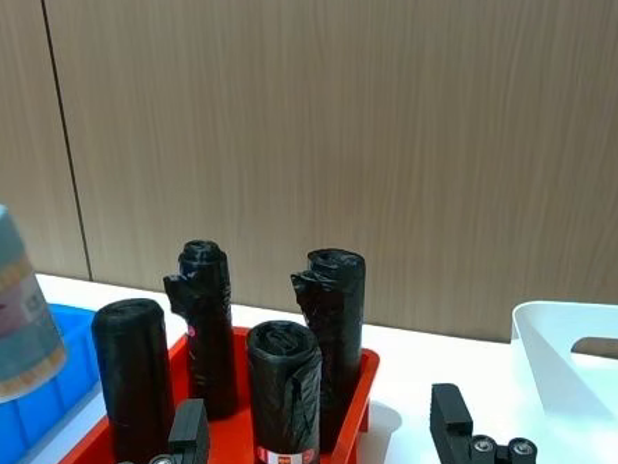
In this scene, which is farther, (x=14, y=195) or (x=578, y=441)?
(x=14, y=195)

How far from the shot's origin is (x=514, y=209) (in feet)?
1.819

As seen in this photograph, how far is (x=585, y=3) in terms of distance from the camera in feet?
1.556

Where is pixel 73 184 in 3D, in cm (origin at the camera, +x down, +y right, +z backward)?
(-6.2, -31.0, -71.7)

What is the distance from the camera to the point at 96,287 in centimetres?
74.6

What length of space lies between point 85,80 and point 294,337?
0.491 metres

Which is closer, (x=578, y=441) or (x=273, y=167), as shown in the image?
(x=578, y=441)

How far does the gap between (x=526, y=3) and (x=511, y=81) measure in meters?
0.068

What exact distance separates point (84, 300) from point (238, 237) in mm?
231

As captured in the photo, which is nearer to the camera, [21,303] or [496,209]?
[21,303]

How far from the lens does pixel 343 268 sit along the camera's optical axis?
40.8 cm

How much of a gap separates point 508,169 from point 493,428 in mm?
246

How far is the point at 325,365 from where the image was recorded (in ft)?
1.418

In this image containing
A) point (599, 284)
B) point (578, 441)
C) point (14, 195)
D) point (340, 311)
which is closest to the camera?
point (340, 311)

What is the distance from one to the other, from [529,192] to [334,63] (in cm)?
23.5

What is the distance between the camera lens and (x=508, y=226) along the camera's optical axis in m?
0.562

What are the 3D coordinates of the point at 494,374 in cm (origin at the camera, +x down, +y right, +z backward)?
(14.5, 19.0, -55.7)

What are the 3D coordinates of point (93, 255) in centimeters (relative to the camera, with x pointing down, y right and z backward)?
(3.3, -29.4, -74.8)

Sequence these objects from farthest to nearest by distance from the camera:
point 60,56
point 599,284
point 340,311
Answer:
1. point 60,56
2. point 599,284
3. point 340,311

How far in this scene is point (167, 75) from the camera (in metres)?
0.623

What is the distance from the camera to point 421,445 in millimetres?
462

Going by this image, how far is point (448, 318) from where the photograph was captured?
2.031 feet

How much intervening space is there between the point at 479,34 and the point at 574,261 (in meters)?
0.244
